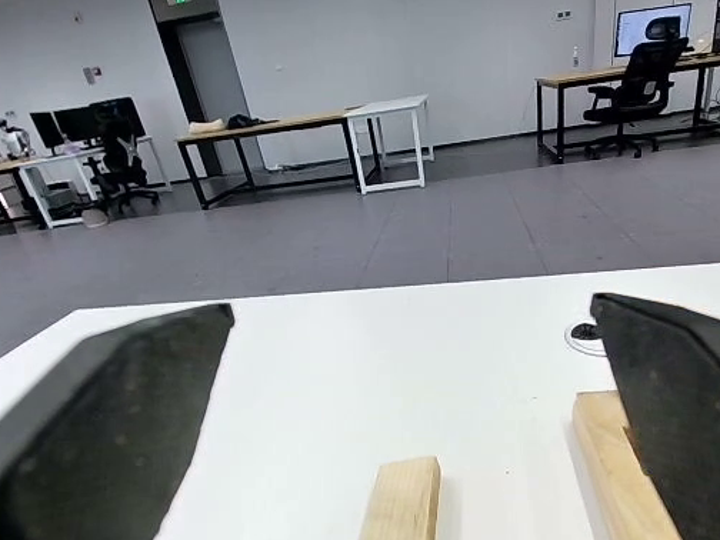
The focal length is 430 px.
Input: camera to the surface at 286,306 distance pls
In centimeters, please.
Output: 55.7 centimeters.
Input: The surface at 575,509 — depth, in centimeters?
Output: 24.5 centimeters.
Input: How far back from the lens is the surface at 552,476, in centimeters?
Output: 26.7 centimeters.
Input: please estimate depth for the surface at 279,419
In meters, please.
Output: 0.368 meters.
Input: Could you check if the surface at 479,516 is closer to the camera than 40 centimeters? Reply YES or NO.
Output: YES.
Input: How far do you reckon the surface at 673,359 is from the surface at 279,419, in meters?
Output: 0.344 meters.
